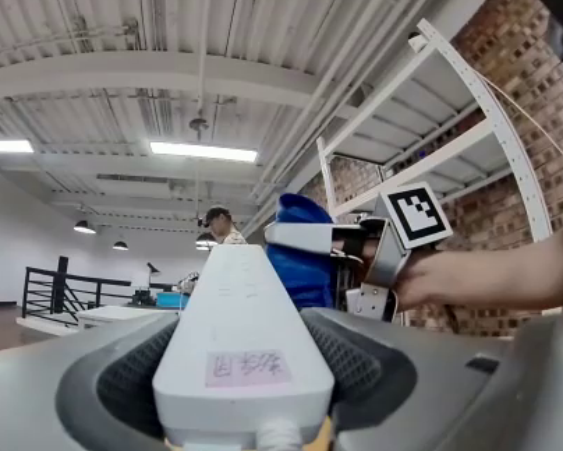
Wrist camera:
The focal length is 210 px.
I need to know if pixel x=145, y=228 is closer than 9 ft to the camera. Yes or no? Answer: No
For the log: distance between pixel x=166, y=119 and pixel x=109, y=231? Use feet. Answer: Around 10.0 ft
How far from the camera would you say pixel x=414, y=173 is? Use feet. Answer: Around 2.8 ft
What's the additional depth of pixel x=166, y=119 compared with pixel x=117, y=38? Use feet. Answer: Around 3.4 ft
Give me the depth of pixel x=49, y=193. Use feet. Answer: Around 8.5 ft
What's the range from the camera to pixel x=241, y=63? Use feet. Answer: Around 5.0 ft
